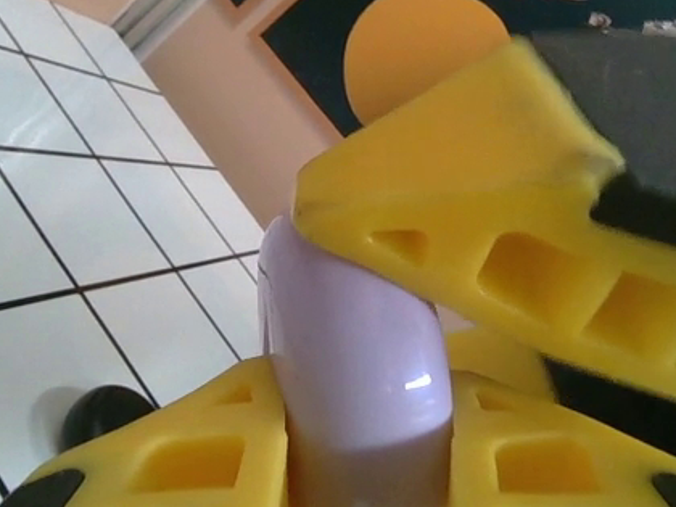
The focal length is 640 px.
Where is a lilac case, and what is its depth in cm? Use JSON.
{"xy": [358, 399], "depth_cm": 6.9}
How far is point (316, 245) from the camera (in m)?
0.079
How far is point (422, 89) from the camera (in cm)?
67.3
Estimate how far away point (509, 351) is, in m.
0.136
